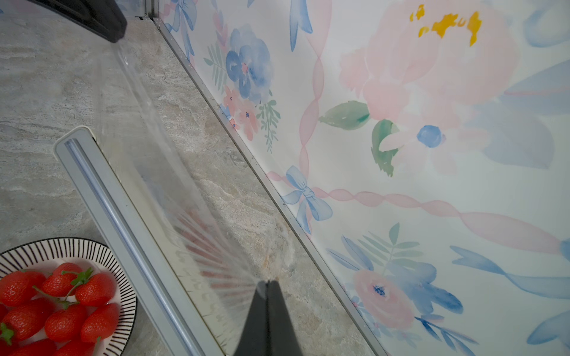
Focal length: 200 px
**Question:** What is the depth value of the surface at x=265, y=91? Answer in centimetres. Round it. Tell me briefly.
**Answer:** Its depth is about 44 centimetres.

**Question:** What is the depth value of the surface at x=324, y=335? Answer in centimetres. Round it. Tell me briefly.
**Answer:** Its depth is about 44 centimetres.

**Question:** What is the depth value of the surface at x=402, y=215? Answer in centimetres. Round it. Tell me briefly.
**Answer:** Its depth is about 35 centimetres.

**Question:** What is the depth value of the surface at x=120, y=325? Answer in centimetres. Round it. Tell me briefly.
**Answer:** Its depth is about 29 centimetres.

**Question:** What is the depth value of the surface at x=200, y=79? Answer in centimetres. Round it. Tell me briefly.
**Answer:** Its depth is about 57 centimetres.

**Question:** What is the depth value of the surface at x=347, y=72? Answer in centimetres. Round it. Tell me briefly.
**Answer:** Its depth is about 32 centimetres.

**Question:** Please determine how far apart the surface at x=265, y=91 and the surface at x=41, y=160 are. Answer in centimetres. Round it. Tell me briefly.
**Answer:** Just about 42 centimetres.

